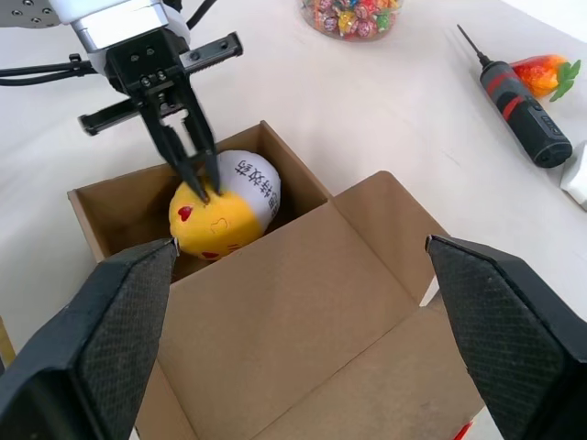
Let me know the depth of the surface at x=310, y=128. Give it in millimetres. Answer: About 370 mm from the camera.
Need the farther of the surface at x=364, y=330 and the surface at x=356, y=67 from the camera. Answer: The surface at x=356, y=67 is deeper.
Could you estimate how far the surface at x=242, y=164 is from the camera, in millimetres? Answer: The surface at x=242, y=164 sits about 257 mm away.
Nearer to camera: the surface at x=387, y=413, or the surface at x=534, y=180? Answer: Should be the surface at x=387, y=413.
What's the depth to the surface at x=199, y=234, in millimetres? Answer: The depth is 234 mm.
